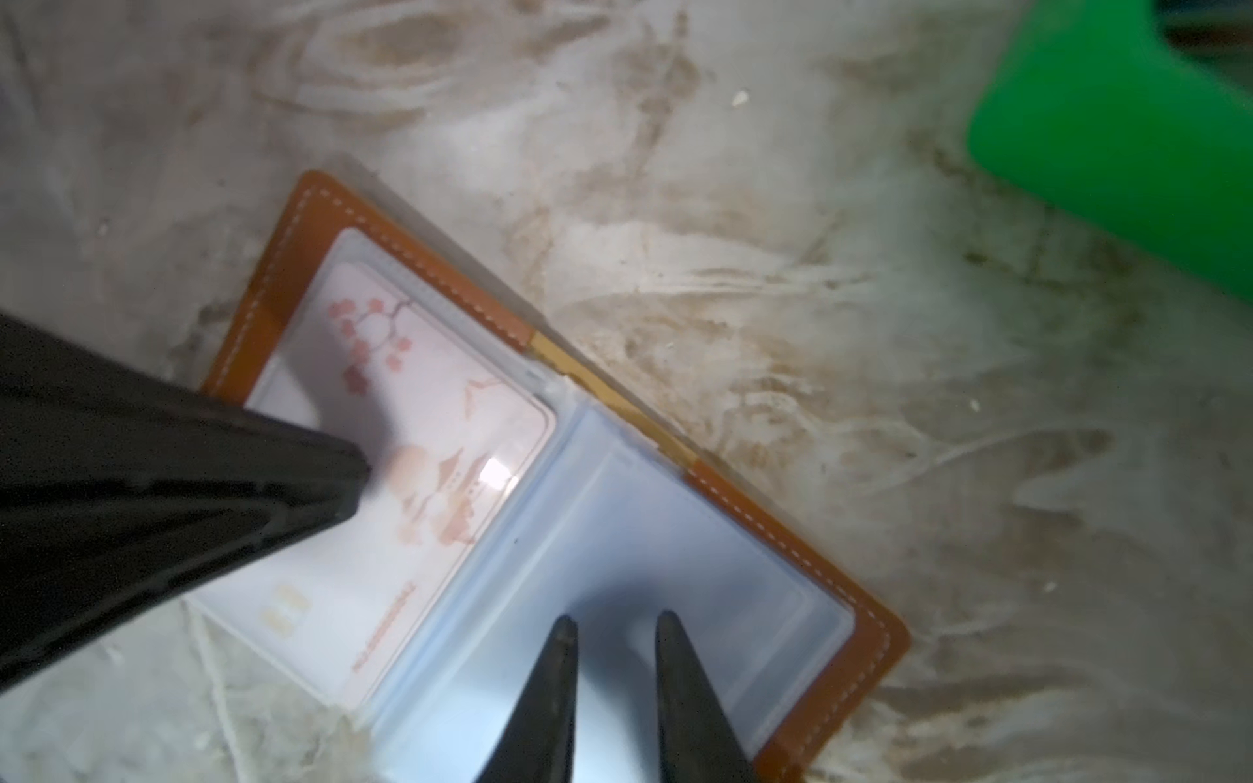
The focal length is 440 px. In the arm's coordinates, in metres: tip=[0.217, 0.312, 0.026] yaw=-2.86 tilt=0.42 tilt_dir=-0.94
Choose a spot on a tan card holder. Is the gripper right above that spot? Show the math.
Tan card holder: at (645, 529)
Where the gripper would land: (615, 621)
Offset right in the image ≈ 0.007 m
Offset up in the image ≈ 0.020 m
Image right, in the arm's axes = (cos(yaw), sin(yaw)) = (cos(-2.86), sin(-2.86)) = (-0.961, -0.278)
Image up, in the arm's axes = (-sin(yaw), cos(yaw)) = (0.278, -0.961)
Move = offset right · image right + offset up · image up = 0.007 · (-0.961, -0.278) + 0.020 · (0.278, -0.961) = (-0.001, -0.021) m
Goal = tip + move = (0.217, 0.312) + (-0.001, -0.021) = (0.216, 0.291) m
Distance to move = √((-0.001)² + (-0.021)²) = 0.021 m
Lined up (within 0.02 m)? 0.021 ≥ 0.02, so no
